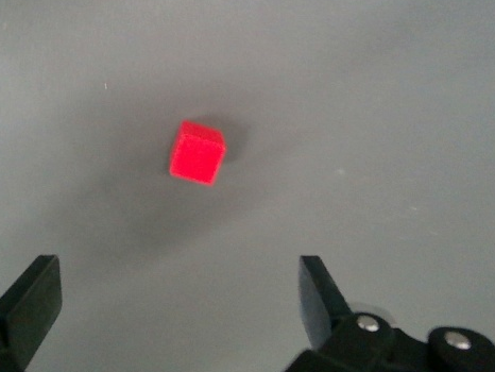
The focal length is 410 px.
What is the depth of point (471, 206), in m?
0.39
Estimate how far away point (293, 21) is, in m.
0.33
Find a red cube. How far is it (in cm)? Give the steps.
Position in the image: (199, 150)
Edges: (173, 146), (222, 160)
Apparent span = √((222 - 173)² + (160 - 146)²) = 51 px
Actual span ≈ 3.9 cm
Distance = focal length · actual span / apparent span = 410 · 3.9 / 51 = 31.4 cm
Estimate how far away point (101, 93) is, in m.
0.33
